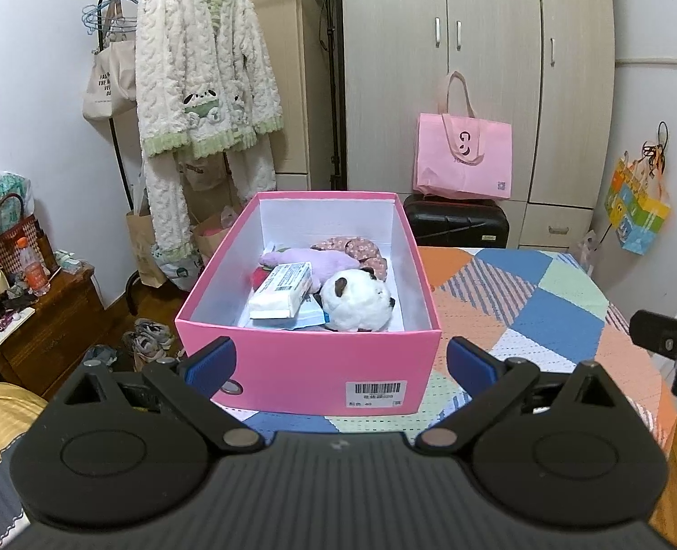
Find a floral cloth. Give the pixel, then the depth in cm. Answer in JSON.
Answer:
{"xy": [356, 247], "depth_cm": 45.9}

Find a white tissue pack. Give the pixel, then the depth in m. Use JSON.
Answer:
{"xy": [282, 289], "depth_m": 0.304}

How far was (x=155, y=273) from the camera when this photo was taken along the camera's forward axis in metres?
1.30

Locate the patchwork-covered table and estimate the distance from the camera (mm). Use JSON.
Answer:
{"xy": [537, 307], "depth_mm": 404}

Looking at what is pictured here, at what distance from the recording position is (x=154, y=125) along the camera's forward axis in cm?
69.4

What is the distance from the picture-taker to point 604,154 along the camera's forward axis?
37.09 inches

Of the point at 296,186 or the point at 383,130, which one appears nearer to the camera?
the point at 383,130

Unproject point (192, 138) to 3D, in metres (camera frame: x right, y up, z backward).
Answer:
(-0.407, 0.376, -0.822)

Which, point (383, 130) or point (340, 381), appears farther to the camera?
point (383, 130)

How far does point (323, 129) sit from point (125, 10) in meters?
0.98

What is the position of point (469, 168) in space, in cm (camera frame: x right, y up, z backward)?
(40.8, 33.0, -95.7)

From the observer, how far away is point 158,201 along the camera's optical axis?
0.84 m

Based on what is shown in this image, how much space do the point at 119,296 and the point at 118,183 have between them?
1.679 feet

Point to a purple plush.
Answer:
(307,256)

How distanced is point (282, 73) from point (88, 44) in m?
0.84

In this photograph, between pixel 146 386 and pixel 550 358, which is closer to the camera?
pixel 146 386

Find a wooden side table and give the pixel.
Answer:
(35, 320)

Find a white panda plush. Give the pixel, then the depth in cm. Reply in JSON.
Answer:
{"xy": [356, 301], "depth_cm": 33.9}

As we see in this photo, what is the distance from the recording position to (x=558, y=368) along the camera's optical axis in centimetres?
31.4

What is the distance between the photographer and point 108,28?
0.79 meters

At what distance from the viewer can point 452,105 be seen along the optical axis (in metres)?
0.97

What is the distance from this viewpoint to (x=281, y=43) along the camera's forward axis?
1.00m

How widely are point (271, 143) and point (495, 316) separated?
112.3 centimetres
